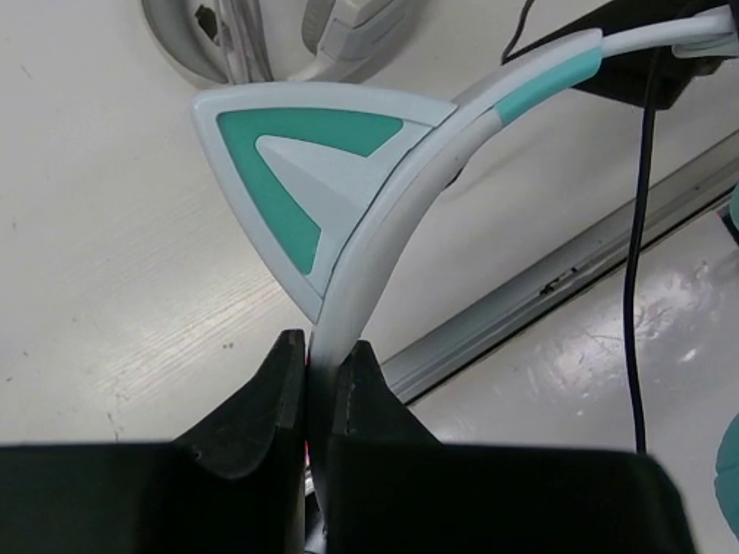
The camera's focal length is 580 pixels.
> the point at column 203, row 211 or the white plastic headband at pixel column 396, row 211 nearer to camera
white plastic headband at pixel column 396, row 211
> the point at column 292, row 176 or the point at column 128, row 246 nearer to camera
point at column 292, row 176
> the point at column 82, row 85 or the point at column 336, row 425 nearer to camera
point at column 336, row 425
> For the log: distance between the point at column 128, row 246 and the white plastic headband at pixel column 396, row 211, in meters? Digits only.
0.426
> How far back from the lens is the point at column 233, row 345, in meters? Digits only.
0.487
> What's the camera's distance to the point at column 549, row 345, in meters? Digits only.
0.496
